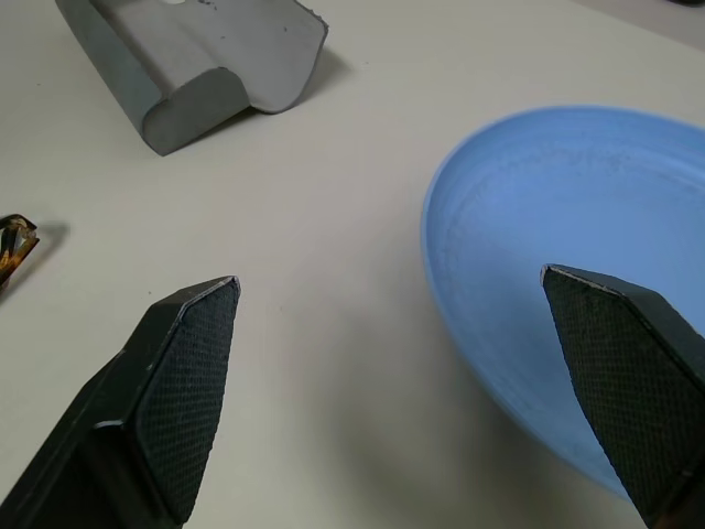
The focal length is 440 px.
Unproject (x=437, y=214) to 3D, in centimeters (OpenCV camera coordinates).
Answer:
(3.8, -1.9, 18.0)

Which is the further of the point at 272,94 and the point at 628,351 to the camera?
the point at 272,94

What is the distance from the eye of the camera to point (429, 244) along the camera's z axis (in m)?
0.166

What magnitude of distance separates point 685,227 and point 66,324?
0.283 metres

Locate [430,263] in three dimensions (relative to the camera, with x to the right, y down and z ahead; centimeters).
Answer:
(3.1, 0.1, 16.2)

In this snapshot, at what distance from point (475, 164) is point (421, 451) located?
129 millimetres

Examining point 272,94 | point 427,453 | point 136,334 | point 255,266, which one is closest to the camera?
point 136,334

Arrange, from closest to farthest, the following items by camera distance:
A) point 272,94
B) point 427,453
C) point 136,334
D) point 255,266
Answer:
point 136,334 < point 427,453 < point 255,266 < point 272,94

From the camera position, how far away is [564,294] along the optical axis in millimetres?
94

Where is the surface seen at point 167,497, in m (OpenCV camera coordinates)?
(-0.027, 0.036, 0.065)

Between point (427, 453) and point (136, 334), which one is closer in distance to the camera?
point (136, 334)

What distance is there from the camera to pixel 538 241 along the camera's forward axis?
19.8 centimetres

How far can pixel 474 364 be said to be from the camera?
0.144 m

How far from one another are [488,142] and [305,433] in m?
0.152

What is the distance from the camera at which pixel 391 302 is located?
0.182m

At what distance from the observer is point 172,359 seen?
0.220ft

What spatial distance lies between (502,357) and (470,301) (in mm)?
24

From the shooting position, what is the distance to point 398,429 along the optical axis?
0.151 metres

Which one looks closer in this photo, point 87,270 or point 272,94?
point 87,270

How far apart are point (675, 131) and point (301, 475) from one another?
23.3 centimetres

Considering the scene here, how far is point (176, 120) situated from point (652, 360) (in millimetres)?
221

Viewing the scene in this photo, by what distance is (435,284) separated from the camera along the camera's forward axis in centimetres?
15.9

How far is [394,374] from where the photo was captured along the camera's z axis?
0.163 m
